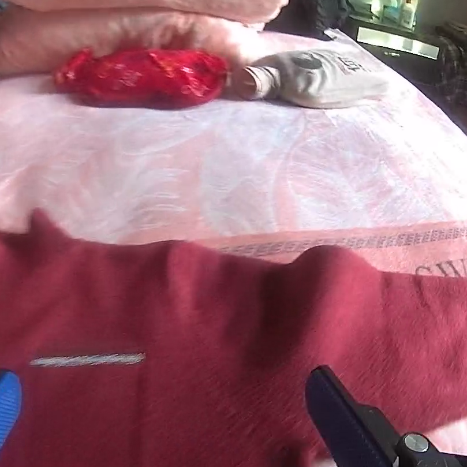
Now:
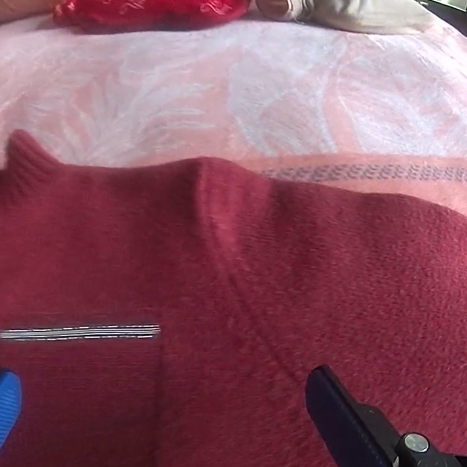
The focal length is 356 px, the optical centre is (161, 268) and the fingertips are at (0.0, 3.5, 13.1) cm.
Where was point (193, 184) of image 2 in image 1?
[167, 259]
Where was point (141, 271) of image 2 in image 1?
[130, 319]
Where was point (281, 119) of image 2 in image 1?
[238, 204]
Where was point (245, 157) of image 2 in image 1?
[207, 237]
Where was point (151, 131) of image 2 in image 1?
[139, 212]
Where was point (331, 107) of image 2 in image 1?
[280, 191]
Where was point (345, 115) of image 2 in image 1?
[290, 198]
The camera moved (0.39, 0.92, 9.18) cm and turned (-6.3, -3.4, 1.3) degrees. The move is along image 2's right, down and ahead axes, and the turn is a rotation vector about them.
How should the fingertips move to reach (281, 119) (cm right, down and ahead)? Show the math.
Match in image 1: (238, 204)
Lens distortion: too large to triangulate
Depth by eye ≈ 25.0 cm
Right of the camera ≈ 9.3 cm
Down from the camera ≈ -11.6 cm
From the fingertips = (right, down, depth) - fingertips = (9.3, -11.6, 25.0) - (0.0, 3.5, 13.1) = (9.3, -15.1, 11.9) cm
Between the fingers? no
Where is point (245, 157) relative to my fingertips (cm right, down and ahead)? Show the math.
Match in image 1: (207, 237)
Lens distortion: too large to triangulate
Depth by eye ≈ 23.3 cm
Right of the camera ≈ 5.7 cm
Down from the camera ≈ -7.6 cm
From the fingertips = (right, down, depth) - fingertips = (5.7, -7.6, 23.3) - (0.0, 3.5, 13.1) = (5.7, -11.1, 10.2) cm
Between the fingers? no
